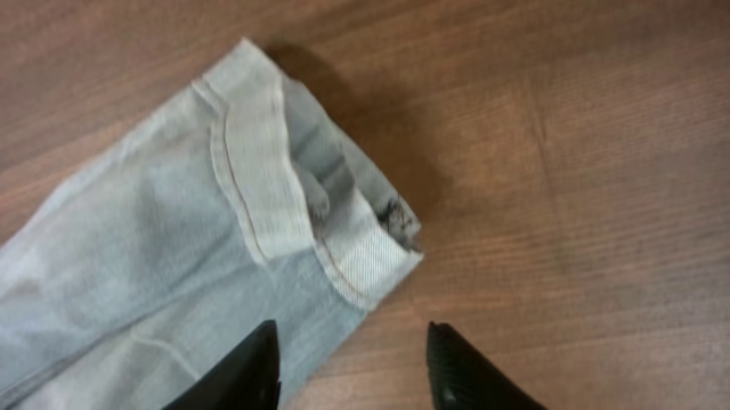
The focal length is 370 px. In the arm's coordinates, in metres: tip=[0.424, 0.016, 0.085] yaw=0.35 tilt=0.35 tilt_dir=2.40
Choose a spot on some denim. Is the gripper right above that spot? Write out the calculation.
Denim: pixel (224, 228)
Where the gripper would land: (386, 269)
Error right in the image ≈ -0.075 m
Error up in the image ≈ 0.014 m
Image right, in the arm's axes = (cos(yaw), sin(yaw)) = (cos(0.35), sin(0.35)) = (0.939, 0.343)
Image up, in the arm's axes = (-sin(yaw), cos(yaw)) = (-0.343, 0.939)
Move = error right * image right + error up * image up = -0.075 * (0.939, 0.343) + 0.014 * (-0.343, 0.939) = (-0.075, -0.013) m
Target = tip + move = (0.424, 0.016) + (-0.075, -0.013) = (0.349, 0.003) m
Length of the move = sqrt((-0.075)^2 + (-0.013)^2) = 0.076 m
Lined up (within 0.02 m)? 0.076 >= 0.02, so no
